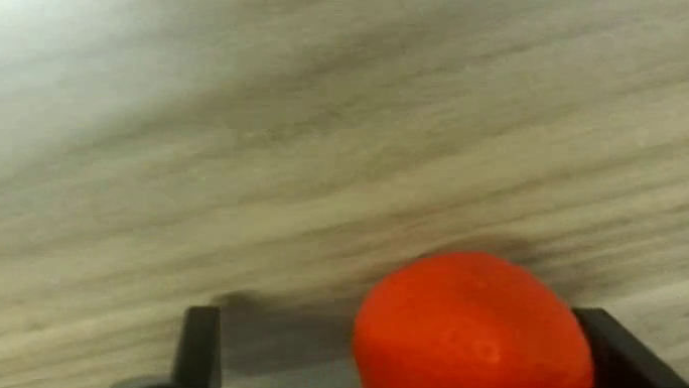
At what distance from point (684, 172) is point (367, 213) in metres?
0.068

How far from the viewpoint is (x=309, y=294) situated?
170 mm

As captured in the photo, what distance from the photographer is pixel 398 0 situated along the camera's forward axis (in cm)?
15.6

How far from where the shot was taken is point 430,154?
16.4cm

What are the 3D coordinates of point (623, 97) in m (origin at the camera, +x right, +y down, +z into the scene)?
(0.057, -0.020, 0.163)

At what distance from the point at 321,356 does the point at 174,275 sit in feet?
0.130

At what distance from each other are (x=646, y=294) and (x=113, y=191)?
0.400 feet

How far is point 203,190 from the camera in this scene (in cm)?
16.2

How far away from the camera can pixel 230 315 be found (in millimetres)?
170

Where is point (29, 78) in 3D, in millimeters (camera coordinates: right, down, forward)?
(-68, -25, 154)

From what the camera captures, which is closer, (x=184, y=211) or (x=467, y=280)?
(x=467, y=280)

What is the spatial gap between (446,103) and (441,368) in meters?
0.058

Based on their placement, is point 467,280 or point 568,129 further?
point 568,129

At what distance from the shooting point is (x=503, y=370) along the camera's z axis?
0.130 m

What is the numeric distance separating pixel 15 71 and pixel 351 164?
7.5 cm

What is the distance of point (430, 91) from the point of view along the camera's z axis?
0.527ft

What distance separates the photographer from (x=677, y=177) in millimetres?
168

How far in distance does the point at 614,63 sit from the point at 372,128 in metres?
0.051

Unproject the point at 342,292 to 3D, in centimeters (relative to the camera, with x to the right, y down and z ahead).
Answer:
(-0.1, 2.3, 17.0)

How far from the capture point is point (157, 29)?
0.504ft
